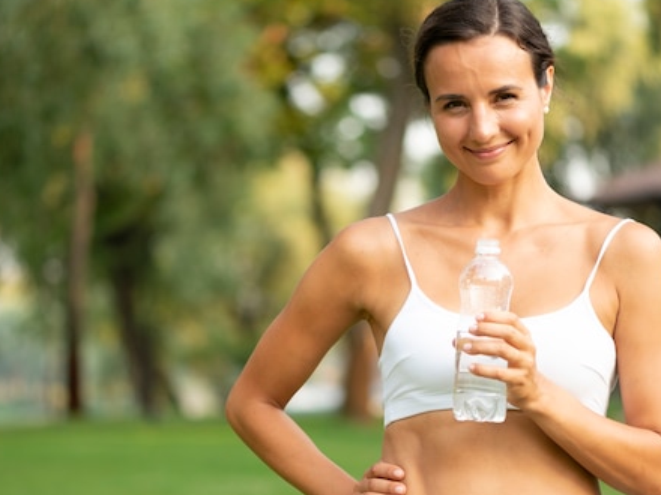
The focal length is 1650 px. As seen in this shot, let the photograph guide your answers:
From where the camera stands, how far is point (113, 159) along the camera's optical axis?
29.6 meters

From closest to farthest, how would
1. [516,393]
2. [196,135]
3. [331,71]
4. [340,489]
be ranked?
1. [516,393]
2. [340,489]
3. [196,135]
4. [331,71]

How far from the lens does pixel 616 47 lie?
111ft

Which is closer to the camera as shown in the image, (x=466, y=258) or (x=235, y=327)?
(x=466, y=258)

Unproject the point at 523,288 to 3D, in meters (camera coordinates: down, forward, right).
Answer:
(0.07, 2.77, 0.32)

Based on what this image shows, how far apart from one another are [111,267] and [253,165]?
801 cm

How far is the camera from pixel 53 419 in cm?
3470

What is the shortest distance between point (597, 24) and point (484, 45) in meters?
31.1

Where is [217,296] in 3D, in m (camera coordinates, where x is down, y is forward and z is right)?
(1.07, 36.27, -2.49)

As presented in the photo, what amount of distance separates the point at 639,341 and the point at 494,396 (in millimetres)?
293

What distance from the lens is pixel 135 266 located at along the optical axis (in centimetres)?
3696

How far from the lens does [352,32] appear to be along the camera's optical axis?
31.9 metres

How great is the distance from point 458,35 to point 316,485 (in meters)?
0.87

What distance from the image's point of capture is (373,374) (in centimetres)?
3485

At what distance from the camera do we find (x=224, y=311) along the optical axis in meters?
45.2

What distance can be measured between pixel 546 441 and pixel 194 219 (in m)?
27.1

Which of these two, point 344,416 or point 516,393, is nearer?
point 516,393

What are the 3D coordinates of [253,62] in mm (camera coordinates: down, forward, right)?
(-3310, 29556, -1381)

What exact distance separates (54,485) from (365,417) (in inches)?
498

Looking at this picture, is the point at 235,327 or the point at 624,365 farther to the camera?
the point at 235,327

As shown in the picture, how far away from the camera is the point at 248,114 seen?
2674 centimetres

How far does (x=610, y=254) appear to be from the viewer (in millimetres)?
2766

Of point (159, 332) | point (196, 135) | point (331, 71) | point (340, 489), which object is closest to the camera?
point (340, 489)
